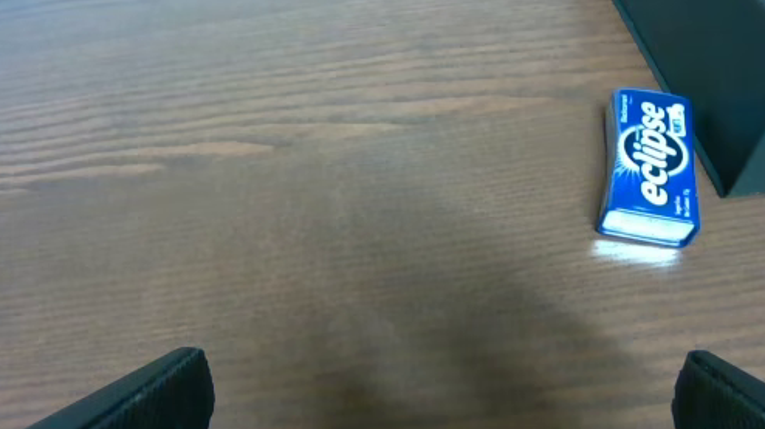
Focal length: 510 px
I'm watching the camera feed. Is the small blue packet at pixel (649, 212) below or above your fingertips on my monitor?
Above.

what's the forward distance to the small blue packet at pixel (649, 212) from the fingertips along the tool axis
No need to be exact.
Around 12cm.

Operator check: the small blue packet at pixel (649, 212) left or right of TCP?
Right.

